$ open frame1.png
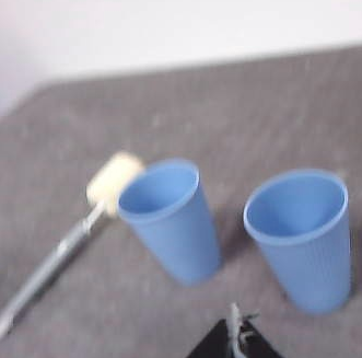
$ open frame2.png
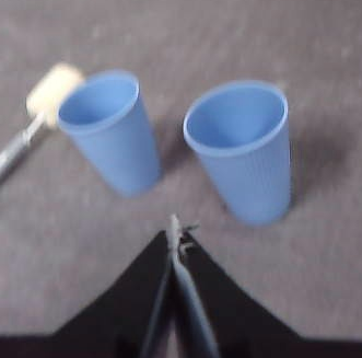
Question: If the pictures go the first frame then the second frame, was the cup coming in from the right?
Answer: yes

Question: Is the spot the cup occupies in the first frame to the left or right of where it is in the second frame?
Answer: right

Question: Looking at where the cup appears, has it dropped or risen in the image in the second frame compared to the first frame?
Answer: risen

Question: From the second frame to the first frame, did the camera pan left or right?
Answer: left

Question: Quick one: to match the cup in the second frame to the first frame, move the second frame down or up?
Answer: down

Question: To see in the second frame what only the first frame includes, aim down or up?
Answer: up

